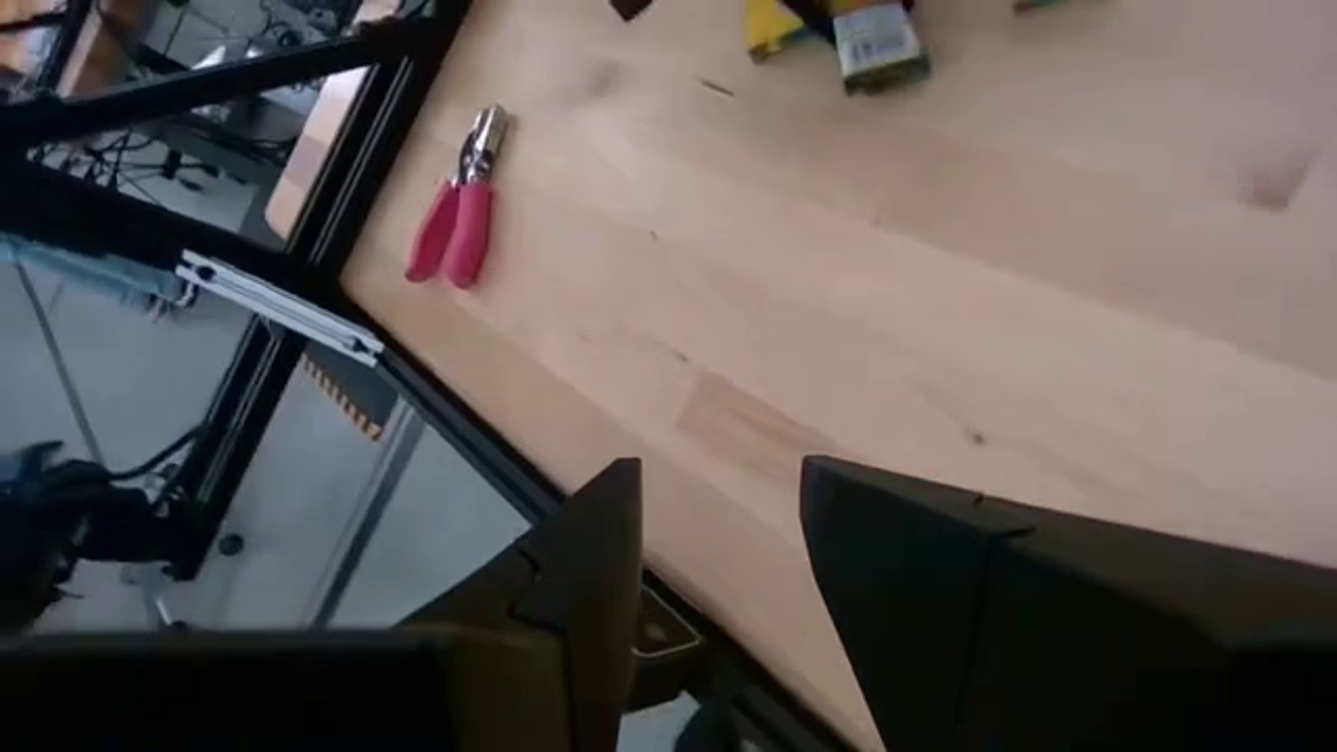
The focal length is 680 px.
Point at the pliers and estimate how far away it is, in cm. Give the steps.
Pixel: (452, 237)
Edges: (442, 271), (498, 105)
Size in the image = √((498 - 442)² + (271 - 105)²) = 175 px
Physical size ≈ 12.5 cm
Distance from the camera = focal length · physical size / size in the image = 680 · 12.5 / 175 = 48.6 cm
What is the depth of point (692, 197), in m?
0.371
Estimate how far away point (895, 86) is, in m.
0.315
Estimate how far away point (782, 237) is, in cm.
33.2
